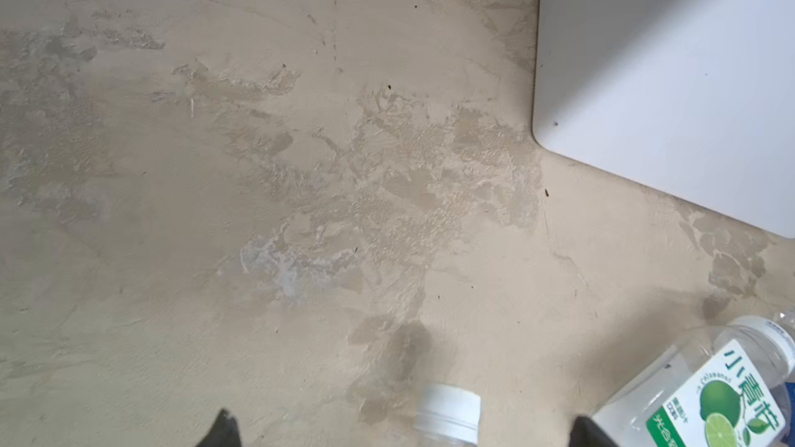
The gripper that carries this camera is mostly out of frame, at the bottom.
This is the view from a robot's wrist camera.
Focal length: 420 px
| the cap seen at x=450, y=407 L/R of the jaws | right |
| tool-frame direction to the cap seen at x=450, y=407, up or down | down |
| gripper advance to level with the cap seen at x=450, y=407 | 7.0 cm |
